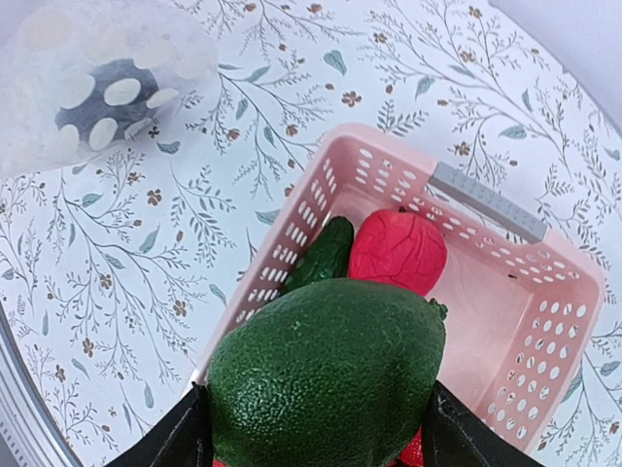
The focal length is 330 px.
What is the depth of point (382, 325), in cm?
8.1
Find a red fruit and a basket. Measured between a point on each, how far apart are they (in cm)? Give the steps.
Red fruit: pixel (398, 248), depth ≈ 19.0 cm
Basket: pixel (523, 302), depth ≈ 23.4 cm
Difference in the image plane ≈ 13.5 cm
Depth difference = 23.4 - 19.0 = 4.4 cm
Straight-line distance = √(difference in the image plane² + depth difference²) = √(13.5² + 4.4²) = 14.2 cm
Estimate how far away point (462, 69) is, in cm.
27.4
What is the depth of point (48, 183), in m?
0.303
